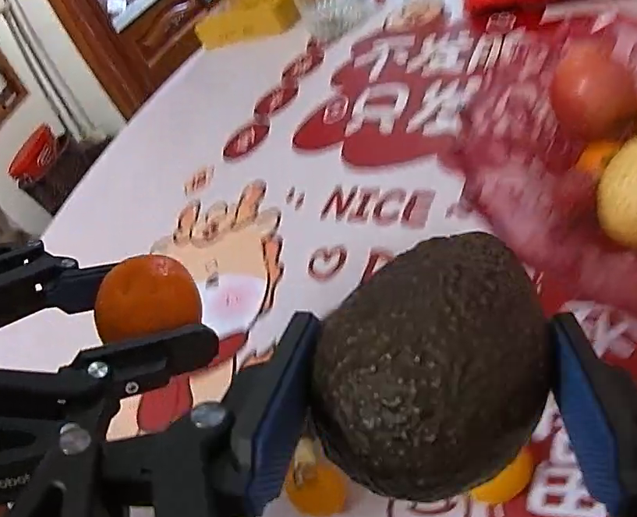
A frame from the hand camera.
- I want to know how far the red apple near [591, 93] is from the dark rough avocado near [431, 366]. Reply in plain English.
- Taking depth into account, the red apple near [591, 93] and the dark rough avocado near [431, 366] are 25.0 cm apart.
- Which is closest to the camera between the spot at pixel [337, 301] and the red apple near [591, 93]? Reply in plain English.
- In this photo, of the spot at pixel [337, 301] and the red apple near [591, 93], the one closer to the camera is the red apple near [591, 93].
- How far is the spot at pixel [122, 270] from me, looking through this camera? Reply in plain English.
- Relative to the camera, the spot at pixel [122, 270] sits at a depth of 17.3 cm.
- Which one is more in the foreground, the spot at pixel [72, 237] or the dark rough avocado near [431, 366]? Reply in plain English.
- Looking at the spot at pixel [72, 237] and the dark rough avocado near [431, 366], the camera sits closer to the dark rough avocado near [431, 366].
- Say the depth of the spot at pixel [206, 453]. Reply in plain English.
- From the viewpoint of this photo, the spot at pixel [206, 453] is 7.6 cm away.
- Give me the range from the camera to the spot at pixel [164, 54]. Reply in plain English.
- The scene depth at the spot at pixel [164, 54] is 147.9 cm.
